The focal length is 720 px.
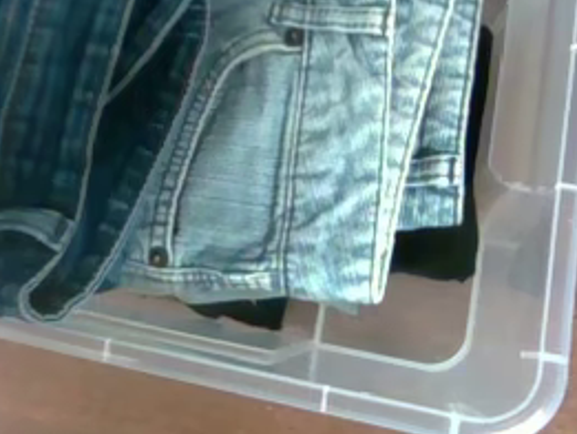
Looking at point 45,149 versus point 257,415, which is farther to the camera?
point 257,415

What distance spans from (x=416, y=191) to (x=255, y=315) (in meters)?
0.11

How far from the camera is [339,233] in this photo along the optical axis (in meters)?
0.30

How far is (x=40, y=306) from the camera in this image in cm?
25.2

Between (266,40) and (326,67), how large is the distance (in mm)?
30

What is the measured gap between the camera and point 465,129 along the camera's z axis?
30.6 cm

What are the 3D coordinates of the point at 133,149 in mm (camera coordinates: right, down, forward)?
(-63, -28, 287)

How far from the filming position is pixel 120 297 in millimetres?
397

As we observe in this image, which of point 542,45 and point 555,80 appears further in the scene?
point 542,45

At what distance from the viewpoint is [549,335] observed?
0.815 ft

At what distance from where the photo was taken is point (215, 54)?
31.9 centimetres

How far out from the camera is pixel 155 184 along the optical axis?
0.30 m

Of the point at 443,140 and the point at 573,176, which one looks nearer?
the point at 573,176

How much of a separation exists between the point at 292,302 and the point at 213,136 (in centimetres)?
11.7

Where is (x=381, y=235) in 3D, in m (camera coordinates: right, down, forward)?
(0.036, 0.007, 0.296)

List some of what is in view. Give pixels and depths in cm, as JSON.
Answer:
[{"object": "dark garment", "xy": [452, 231], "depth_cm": 31.5}]

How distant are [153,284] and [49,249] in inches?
2.40

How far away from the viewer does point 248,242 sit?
0.998 ft
